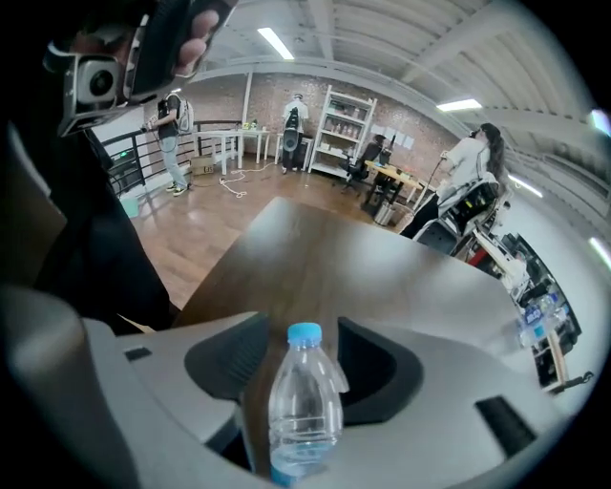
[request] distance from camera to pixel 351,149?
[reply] 3166 millimeters
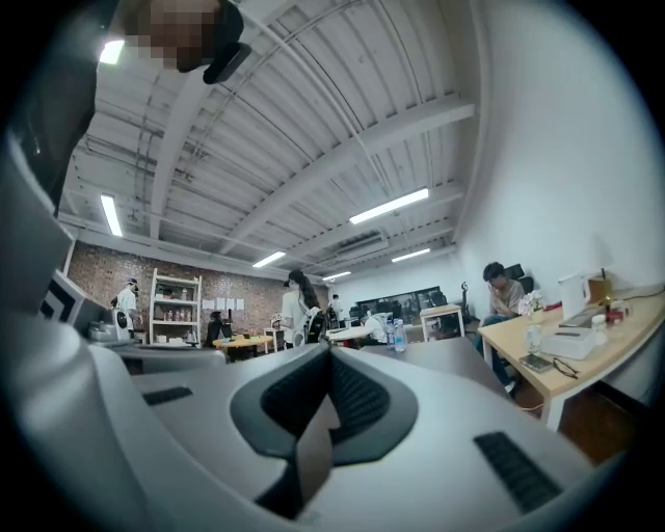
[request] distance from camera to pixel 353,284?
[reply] 5727 millimeters
